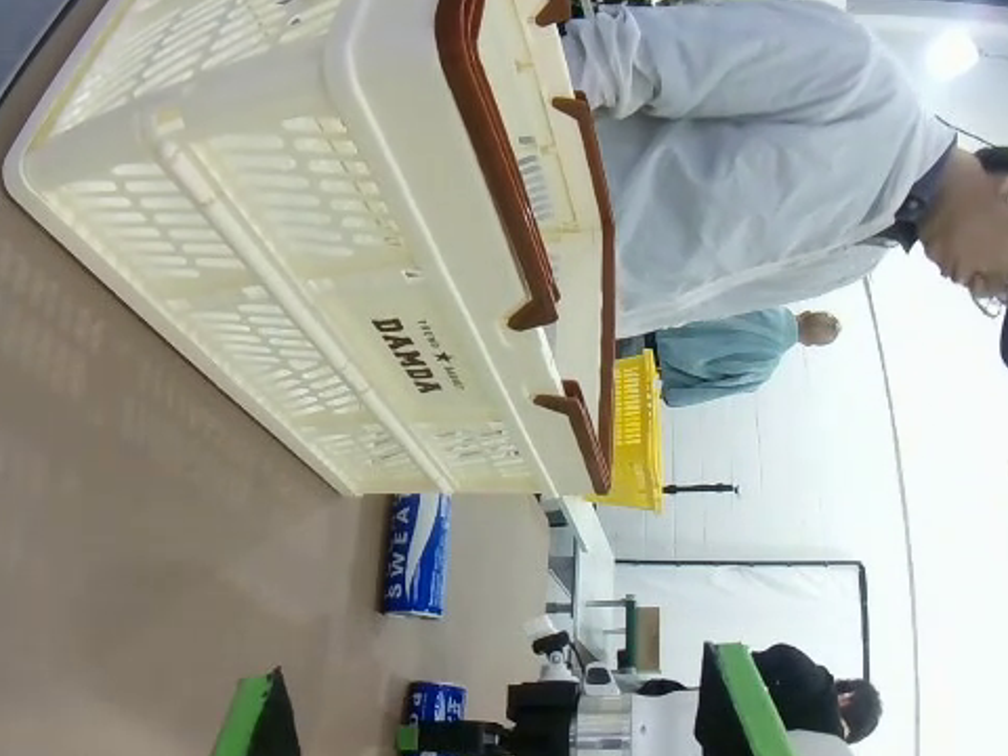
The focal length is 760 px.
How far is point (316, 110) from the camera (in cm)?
22.9
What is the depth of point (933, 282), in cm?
449.4
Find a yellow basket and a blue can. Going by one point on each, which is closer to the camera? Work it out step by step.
Yellow basket: at (635, 486), depth ≈ 157.1 cm
Blue can: at (416, 542), depth ≈ 65.0 cm
Comparison: 65.0 < 157.1
Closer: blue can
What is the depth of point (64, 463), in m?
0.32
